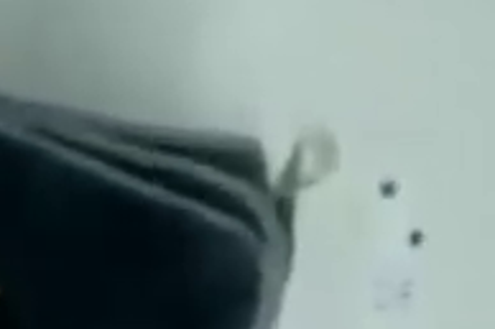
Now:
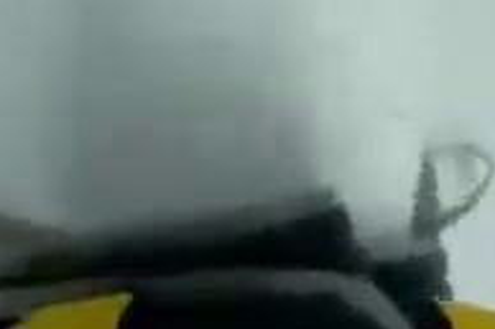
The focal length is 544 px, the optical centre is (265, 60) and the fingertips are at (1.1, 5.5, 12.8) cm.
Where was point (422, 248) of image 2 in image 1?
[287, 194]
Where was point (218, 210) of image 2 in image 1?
[150, 132]
